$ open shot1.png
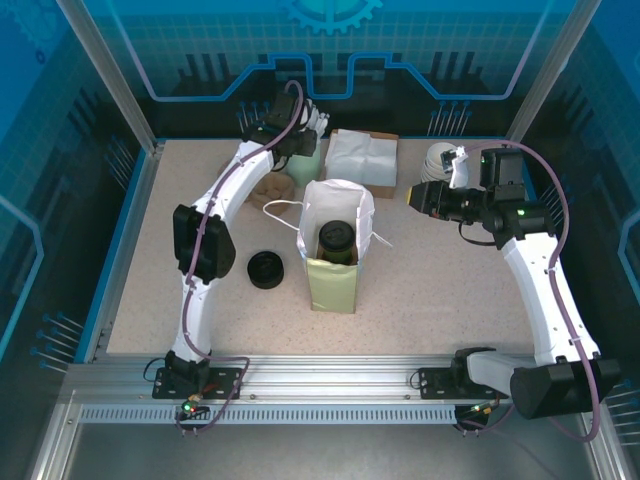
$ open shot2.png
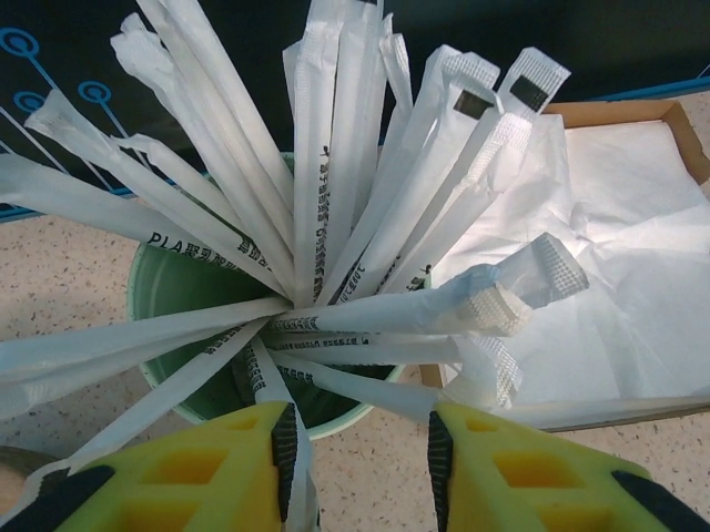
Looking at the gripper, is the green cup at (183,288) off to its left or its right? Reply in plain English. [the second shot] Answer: For alignment with the green cup at (183,288), the direction of travel is left.
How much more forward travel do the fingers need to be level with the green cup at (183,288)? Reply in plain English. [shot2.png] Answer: Counting only the direction the gripper points, the green cup at (183,288) is ahead of the jaw tips by 8.8 centimeters.
